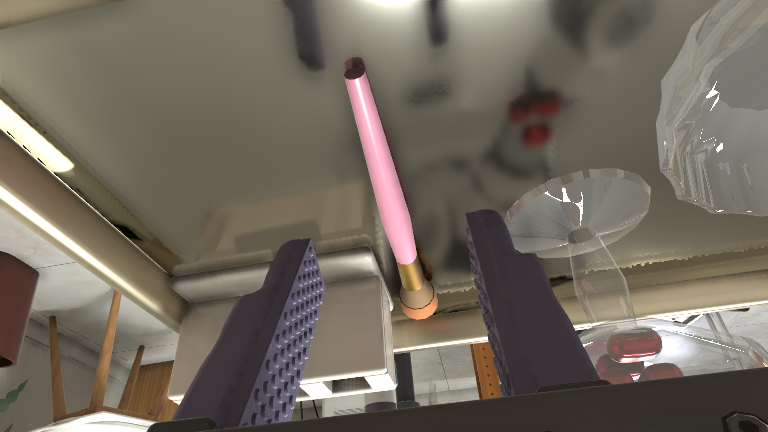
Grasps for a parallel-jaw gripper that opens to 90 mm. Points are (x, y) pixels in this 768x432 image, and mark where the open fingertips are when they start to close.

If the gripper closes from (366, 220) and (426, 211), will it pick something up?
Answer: Yes

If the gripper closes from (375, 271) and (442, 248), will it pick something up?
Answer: No

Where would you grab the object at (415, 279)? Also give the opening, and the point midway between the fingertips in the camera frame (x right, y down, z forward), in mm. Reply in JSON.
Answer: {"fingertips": [[359, 220], [434, 206]], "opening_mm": 36, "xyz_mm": [6, -1, 220]}

